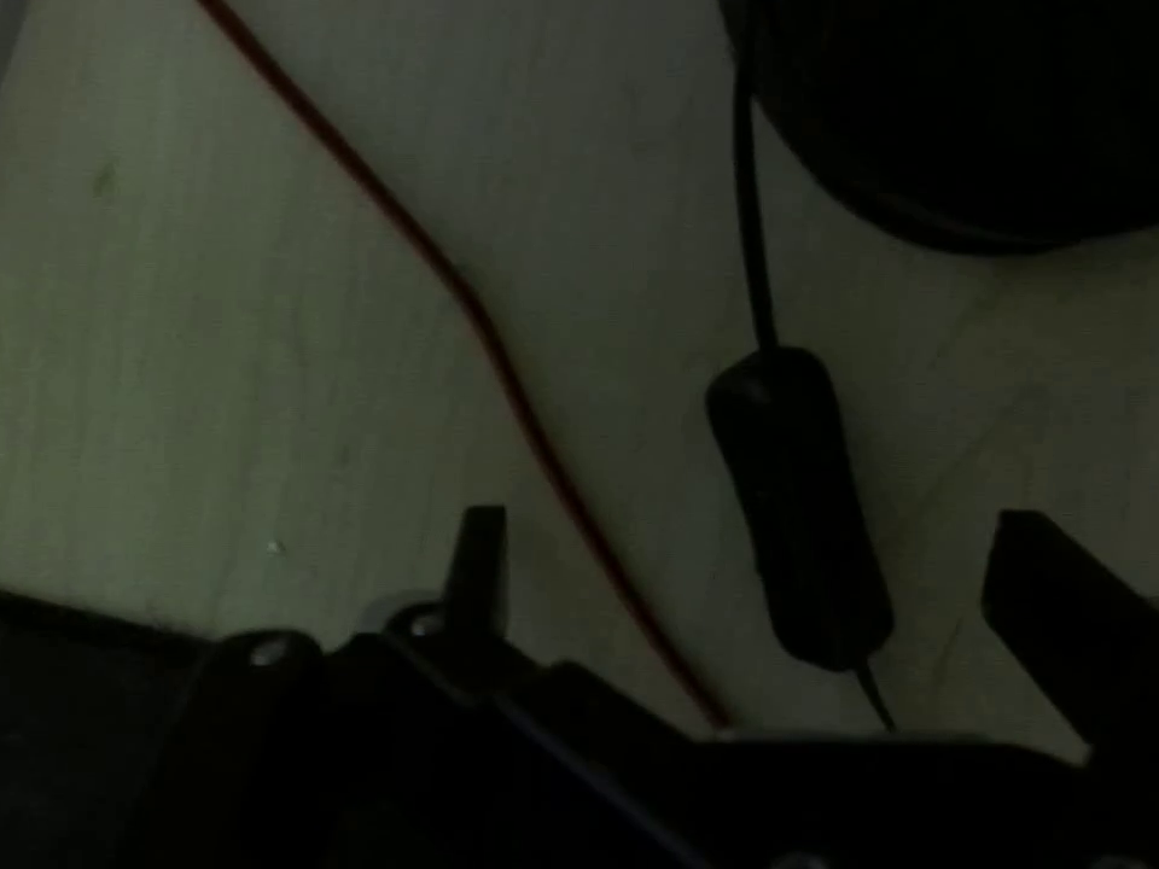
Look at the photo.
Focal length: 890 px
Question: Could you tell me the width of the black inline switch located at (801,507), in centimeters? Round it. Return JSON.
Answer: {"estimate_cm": 2}

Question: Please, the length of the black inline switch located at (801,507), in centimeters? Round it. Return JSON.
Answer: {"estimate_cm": 6}

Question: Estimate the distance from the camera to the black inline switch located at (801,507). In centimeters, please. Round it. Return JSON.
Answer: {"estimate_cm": 15}

